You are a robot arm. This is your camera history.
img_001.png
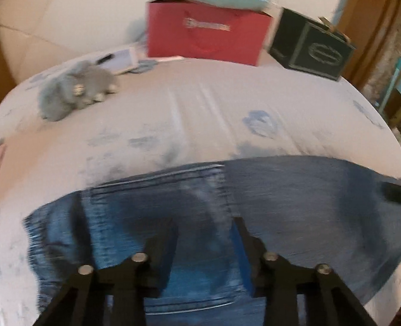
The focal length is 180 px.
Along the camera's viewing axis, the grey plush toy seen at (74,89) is 23.5 centimeters out.
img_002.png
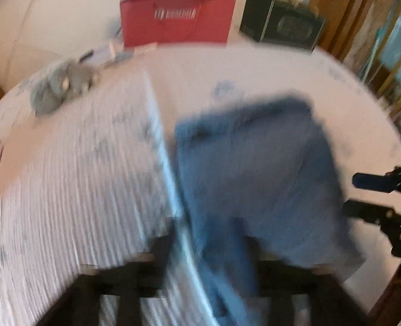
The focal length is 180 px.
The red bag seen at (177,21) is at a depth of 33.7 centimeters.
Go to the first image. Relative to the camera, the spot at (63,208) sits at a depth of 13.2 centimeters.
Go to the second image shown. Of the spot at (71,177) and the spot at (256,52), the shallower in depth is the spot at (71,177).
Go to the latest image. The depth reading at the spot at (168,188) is 21.1 centimeters.
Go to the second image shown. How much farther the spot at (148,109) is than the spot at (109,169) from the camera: 5.4 centimeters.
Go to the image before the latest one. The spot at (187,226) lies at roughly 14.0 centimeters from the camera.
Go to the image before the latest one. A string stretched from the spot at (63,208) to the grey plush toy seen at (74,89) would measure 21.1 centimeters.
